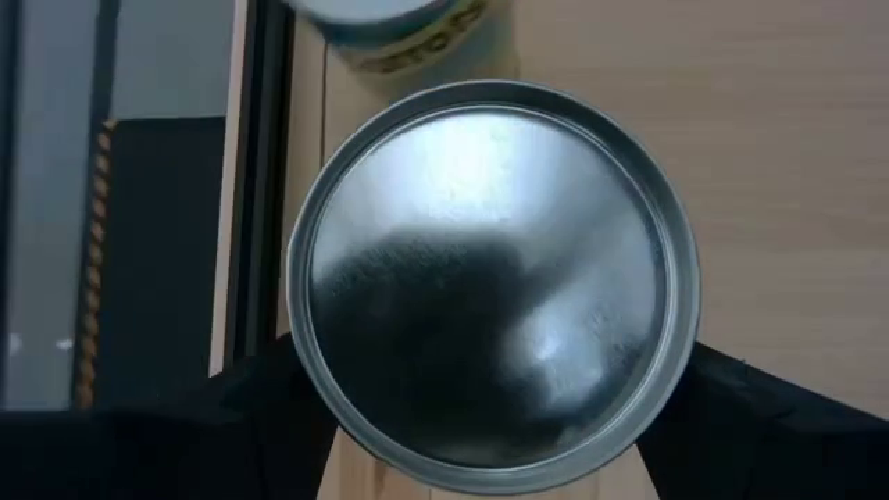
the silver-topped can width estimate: 7 centimetres
